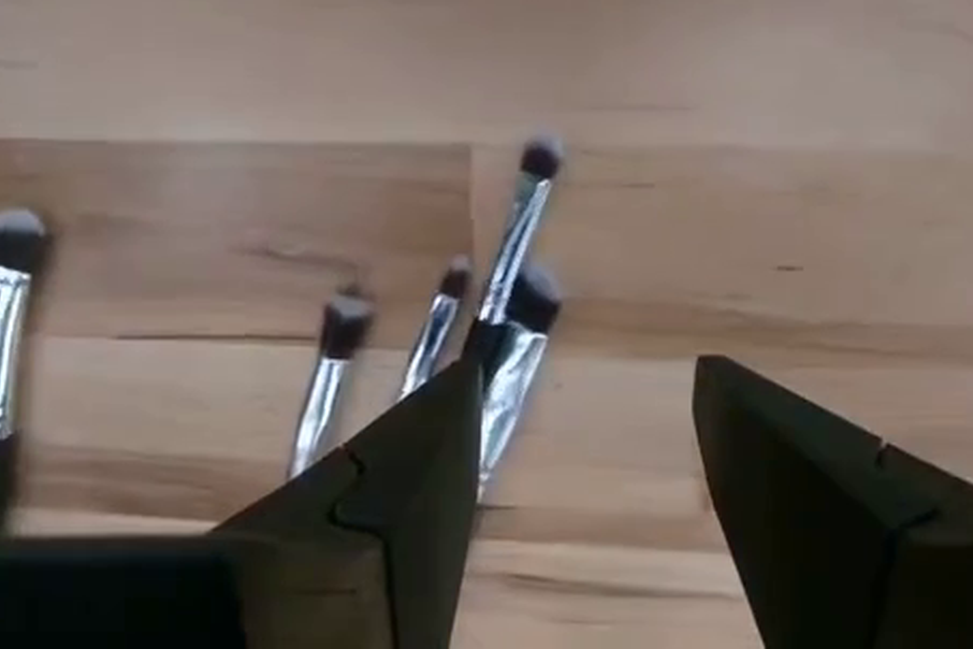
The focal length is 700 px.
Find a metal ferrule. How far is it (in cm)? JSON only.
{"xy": [531, 196], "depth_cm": 14.0}
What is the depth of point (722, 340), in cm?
14.3
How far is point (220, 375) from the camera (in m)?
0.156
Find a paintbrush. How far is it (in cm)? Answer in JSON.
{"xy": [16, 233], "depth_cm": 15.0}
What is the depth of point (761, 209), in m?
0.137
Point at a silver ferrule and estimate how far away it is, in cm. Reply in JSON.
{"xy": [7, 286], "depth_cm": 15.2}
